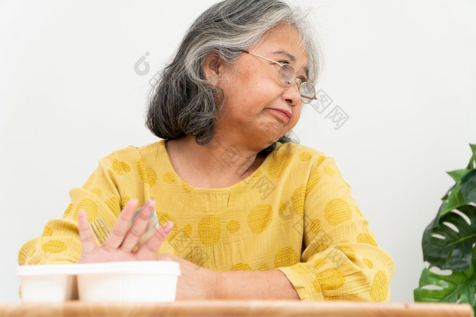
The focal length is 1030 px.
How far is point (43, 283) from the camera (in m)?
1.067
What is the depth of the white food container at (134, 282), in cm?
105.1
